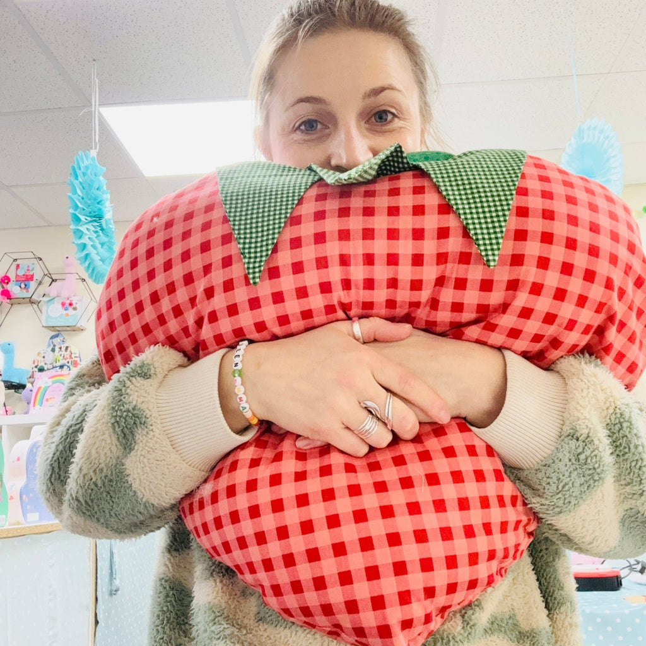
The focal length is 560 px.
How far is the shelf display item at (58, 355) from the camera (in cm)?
314.8
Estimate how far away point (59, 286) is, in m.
3.252
